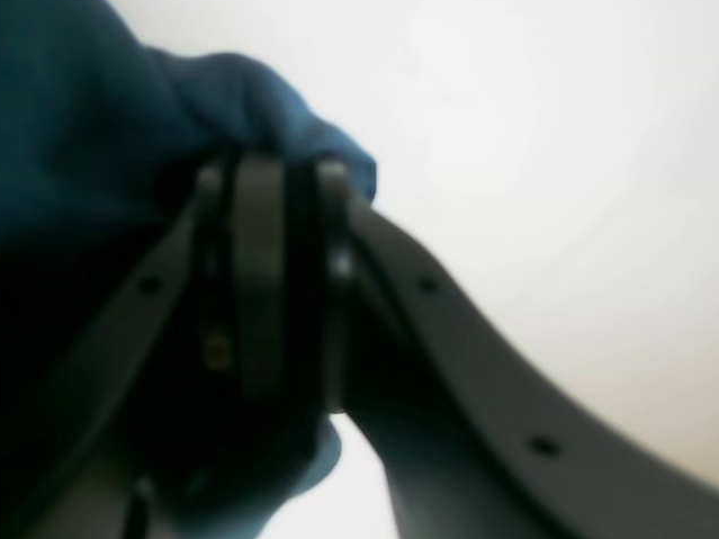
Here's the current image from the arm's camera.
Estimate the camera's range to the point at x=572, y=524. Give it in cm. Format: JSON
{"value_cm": 5.2}
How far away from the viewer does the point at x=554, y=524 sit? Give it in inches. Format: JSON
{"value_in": 2.1}
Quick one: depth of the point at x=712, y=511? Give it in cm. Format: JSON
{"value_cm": 5.6}
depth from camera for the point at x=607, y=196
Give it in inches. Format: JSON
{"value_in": 12.3}
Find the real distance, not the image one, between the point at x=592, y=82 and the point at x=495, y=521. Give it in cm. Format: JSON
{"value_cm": 25.8}
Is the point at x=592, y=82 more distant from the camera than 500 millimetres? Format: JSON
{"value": false}
